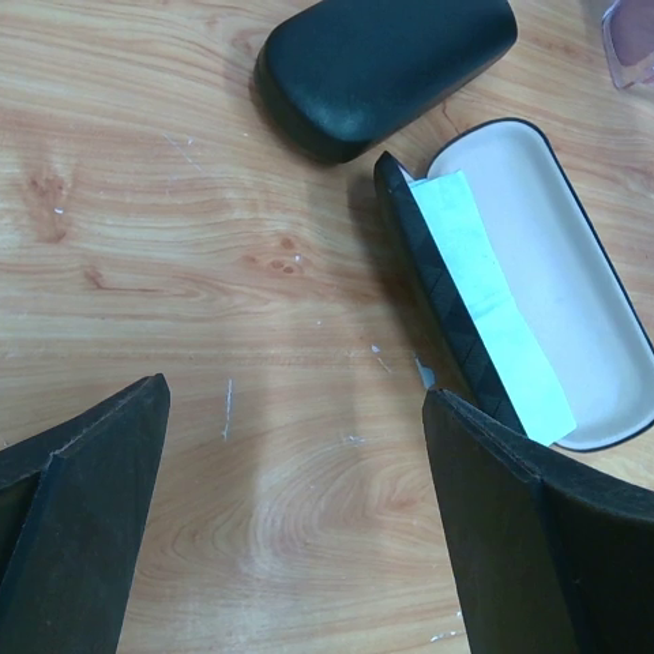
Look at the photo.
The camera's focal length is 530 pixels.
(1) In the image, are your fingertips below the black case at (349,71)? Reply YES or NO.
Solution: YES
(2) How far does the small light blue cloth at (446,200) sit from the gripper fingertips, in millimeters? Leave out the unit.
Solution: 140
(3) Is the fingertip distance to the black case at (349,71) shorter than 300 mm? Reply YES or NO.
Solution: YES
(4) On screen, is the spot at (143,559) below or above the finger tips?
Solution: below
